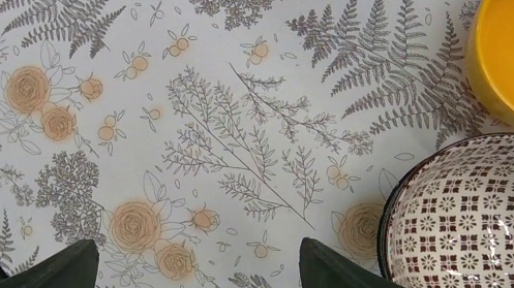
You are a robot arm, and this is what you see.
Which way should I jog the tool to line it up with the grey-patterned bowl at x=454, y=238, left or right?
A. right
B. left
A
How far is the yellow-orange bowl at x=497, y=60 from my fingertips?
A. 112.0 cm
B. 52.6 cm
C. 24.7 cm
C
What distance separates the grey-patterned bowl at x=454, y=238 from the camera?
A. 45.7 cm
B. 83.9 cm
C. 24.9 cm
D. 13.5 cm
C
